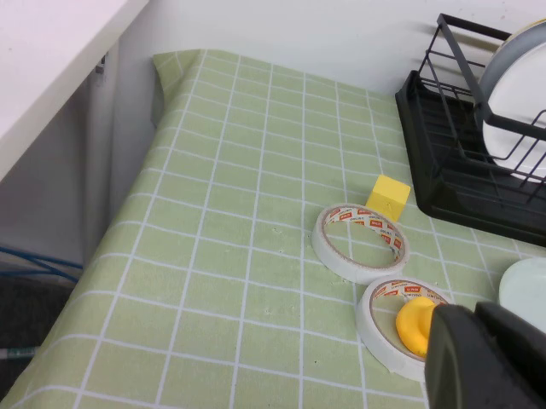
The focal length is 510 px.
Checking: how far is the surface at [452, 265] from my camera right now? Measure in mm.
approximately 522 millimetres
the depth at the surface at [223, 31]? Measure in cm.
approximately 78.0 centimetres
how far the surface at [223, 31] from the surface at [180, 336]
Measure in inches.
approximately 21.2 inches
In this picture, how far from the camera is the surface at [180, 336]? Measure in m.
approximately 0.383 metres
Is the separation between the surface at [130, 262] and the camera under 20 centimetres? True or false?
false
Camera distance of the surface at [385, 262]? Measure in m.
approximately 0.501 metres
